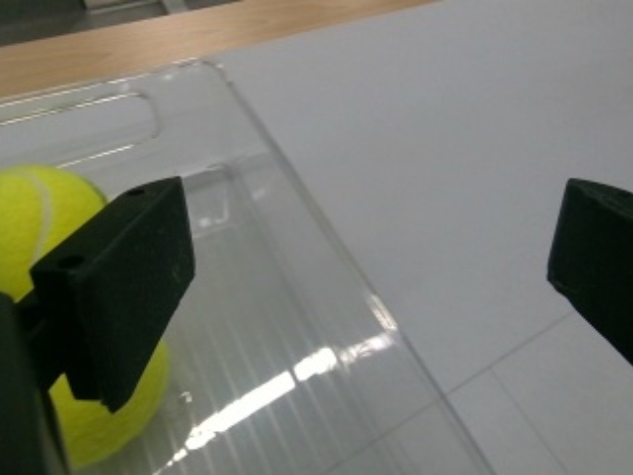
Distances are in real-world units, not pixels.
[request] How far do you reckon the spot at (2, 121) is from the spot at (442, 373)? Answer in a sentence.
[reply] The spot at (2, 121) and the spot at (442, 373) sit about 0.233 m from each other.
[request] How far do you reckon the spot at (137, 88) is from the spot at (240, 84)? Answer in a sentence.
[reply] The spot at (137, 88) and the spot at (240, 84) sit about 0.121 m from each other.
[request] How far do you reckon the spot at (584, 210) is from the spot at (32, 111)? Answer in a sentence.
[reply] The spot at (584, 210) and the spot at (32, 111) sit about 0.221 m from each other.
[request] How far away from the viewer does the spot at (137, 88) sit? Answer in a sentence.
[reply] The spot at (137, 88) appears at a camera distance of 0.212 m.
